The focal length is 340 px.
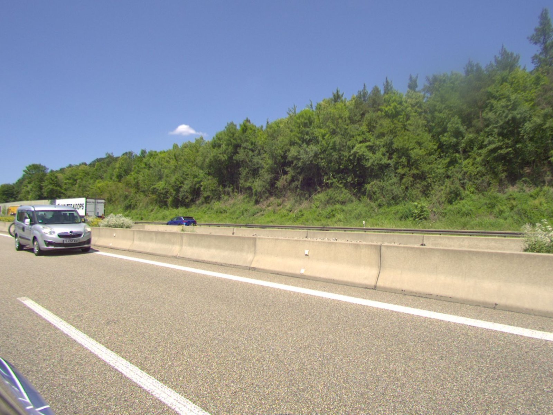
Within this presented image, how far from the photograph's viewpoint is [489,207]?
28.5m

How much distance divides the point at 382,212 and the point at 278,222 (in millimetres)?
12302

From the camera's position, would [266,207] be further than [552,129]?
Yes

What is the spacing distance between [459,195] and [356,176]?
1201 centimetres

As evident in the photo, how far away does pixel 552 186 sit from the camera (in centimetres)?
2762

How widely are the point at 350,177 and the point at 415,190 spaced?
7.77 m

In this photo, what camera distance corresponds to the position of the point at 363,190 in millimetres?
40379

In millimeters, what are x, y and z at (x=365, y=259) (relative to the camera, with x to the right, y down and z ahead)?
(1738, 996, 6691)

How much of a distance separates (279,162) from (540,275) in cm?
4511

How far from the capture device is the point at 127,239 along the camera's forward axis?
13929 millimetres

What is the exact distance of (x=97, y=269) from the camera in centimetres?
959

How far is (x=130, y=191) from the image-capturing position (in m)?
80.3

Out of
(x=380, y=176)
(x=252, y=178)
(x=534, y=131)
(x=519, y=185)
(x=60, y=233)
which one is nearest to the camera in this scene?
(x=60, y=233)

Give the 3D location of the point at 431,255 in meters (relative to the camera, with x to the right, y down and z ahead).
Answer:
(2.66, 0.81, 5.86)

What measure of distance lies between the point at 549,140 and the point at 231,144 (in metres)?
40.2

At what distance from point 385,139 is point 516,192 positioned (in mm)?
13612

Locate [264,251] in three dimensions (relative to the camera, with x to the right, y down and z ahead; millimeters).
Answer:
(-298, 1075, 8634)

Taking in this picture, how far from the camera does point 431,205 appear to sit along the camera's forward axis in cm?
3246

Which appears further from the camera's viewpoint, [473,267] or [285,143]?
[285,143]

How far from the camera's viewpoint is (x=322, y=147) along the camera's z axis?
41106 millimetres

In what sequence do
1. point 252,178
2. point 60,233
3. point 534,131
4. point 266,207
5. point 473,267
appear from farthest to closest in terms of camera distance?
point 252,178, point 266,207, point 534,131, point 60,233, point 473,267

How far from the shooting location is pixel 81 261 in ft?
36.7

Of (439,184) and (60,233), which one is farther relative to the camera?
(439,184)
